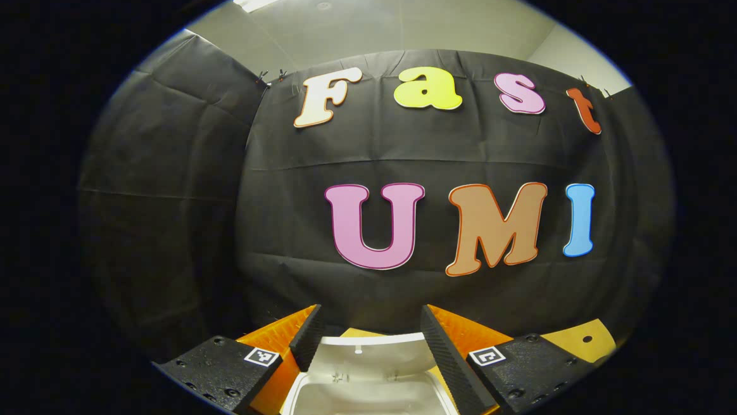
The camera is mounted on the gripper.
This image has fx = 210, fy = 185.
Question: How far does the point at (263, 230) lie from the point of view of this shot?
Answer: It's roughly 28in from the lens.

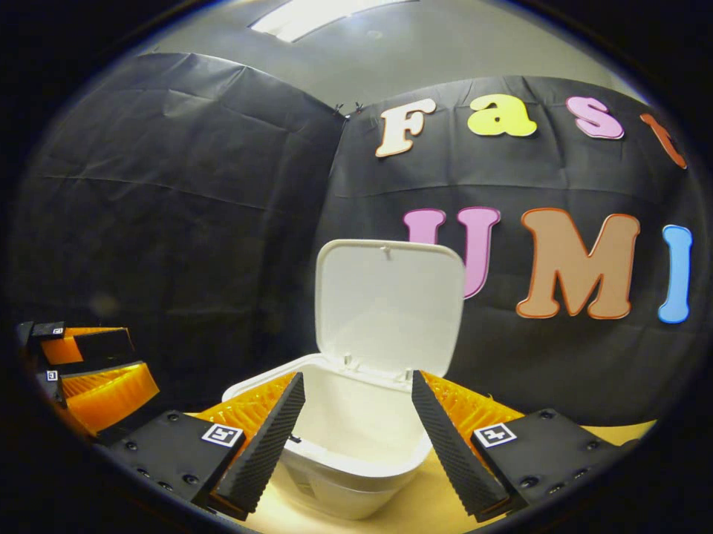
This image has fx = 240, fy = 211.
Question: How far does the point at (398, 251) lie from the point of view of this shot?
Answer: It's roughly 12in from the lens.

